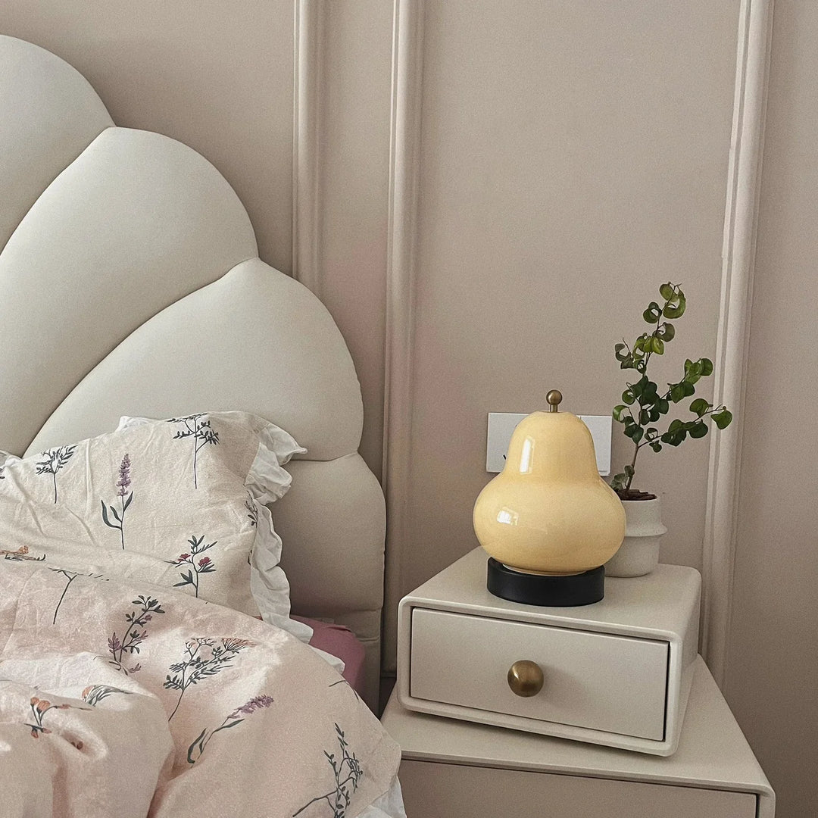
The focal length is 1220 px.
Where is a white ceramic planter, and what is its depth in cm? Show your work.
Position in the image: (638, 540)
Opposite edges: (626, 576), (651, 500)
Size in pixels = sqrt((651 - 626)^2 + (576 - 500)^2) = 80 px
Actual size: about 10.5 cm
Depth = focal length * actual size / size in pixels = 1220 * 10.5 / 80 = 160.1 cm
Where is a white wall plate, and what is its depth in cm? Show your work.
Position in the image: (510, 425)
Opposite edges: (486, 438), (610, 439)
Size in pixels = sqrt((610 - 486)^2 + (439 - 438)^2) = 124 px
Actual size: about 18.4 cm
Depth = focal length * actual size / size in pixels = 1220 * 18.4 / 124 = 181.0 cm
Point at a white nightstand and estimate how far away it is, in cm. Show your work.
Position in the image: (569, 651)
Opposite edges: (398, 646), (692, 666)
Size in pixels = sqrt((692 - 398)^2 + (666 - 646)^2) = 295 px
Actual size: about 35.4 cm
Depth = focal length * actual size / size in pixels = 1220 * 35.4 / 295 = 146.4 cm
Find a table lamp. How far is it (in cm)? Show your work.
Position in the image: (549, 513)
Opposite edges: (545, 604), (552, 391)
Size in pixels = sqrt((552 - 545)^2 + (604 - 391)^2) = 213 px
Actual size: about 25.8 cm
Depth = focal length * actual size / size in pixels = 1220 * 25.8 / 213 = 147.8 cm
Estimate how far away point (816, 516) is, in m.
1.739
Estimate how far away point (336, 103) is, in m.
1.843
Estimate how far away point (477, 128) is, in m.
1.801
